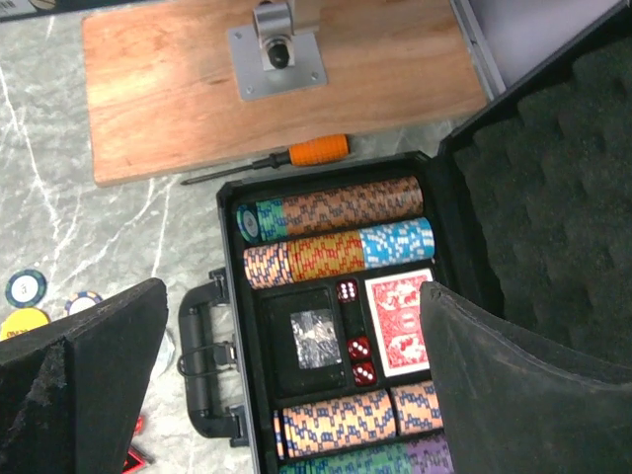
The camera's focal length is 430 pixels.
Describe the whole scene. An open black case holding rows of colourful poker chips, red dice and a red-backed deck of cards lies on a grey marbled surface. A wooden board with a metal bracket and an orange-handled screwdriver are above it, and some loose chips are to the left. Two dark gripper fingers reach in from the lower sides.
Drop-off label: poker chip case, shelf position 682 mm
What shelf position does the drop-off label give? 682 mm
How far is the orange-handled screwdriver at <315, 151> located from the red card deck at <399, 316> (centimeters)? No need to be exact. About 19cm
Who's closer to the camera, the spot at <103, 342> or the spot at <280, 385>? The spot at <103, 342>
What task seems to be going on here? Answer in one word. Packing
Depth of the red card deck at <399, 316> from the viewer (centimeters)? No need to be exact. About 41cm
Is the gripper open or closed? The gripper is open, with a wide gap between its two dark fingers.
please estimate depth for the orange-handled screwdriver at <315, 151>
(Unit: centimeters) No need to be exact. About 45cm
